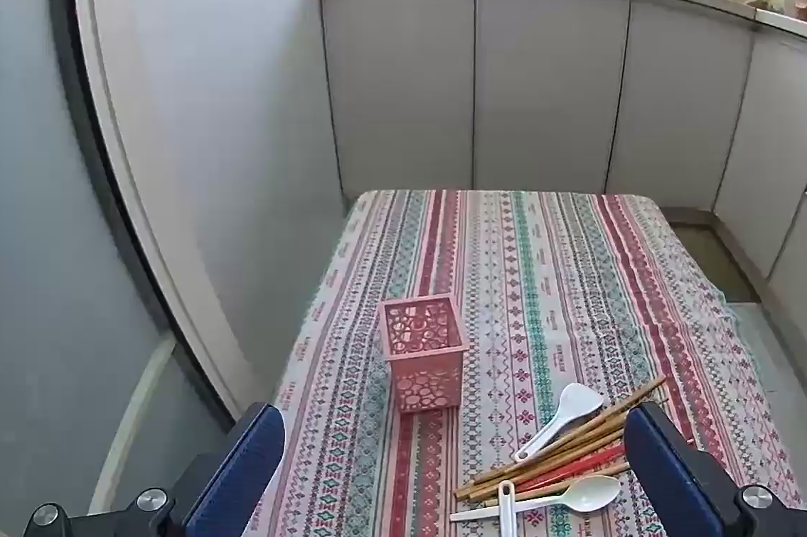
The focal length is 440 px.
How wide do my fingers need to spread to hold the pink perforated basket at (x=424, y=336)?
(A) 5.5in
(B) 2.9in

(B)

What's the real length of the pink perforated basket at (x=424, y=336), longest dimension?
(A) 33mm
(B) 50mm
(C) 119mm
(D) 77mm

(C)

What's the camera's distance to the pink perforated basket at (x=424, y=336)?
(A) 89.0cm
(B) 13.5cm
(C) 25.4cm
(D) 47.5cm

(D)

